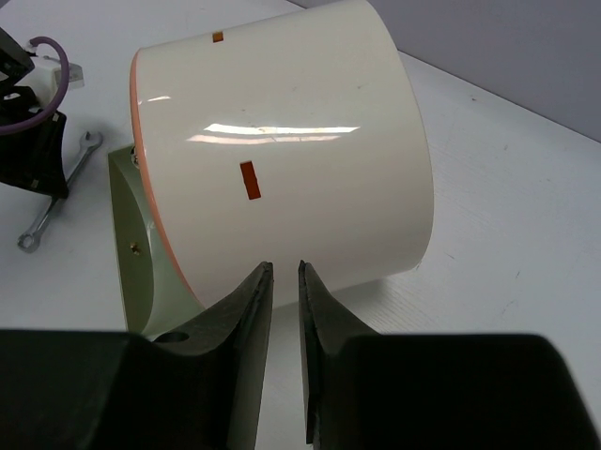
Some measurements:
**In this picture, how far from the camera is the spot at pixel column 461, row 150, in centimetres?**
~46.8 centimetres

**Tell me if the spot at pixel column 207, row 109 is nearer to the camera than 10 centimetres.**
no

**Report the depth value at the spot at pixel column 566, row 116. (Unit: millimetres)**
~453 millimetres

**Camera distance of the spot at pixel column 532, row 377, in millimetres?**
~32 millimetres

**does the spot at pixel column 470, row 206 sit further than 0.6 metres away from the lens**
no

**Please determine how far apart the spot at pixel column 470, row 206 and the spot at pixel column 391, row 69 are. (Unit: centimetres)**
~27.8 centimetres

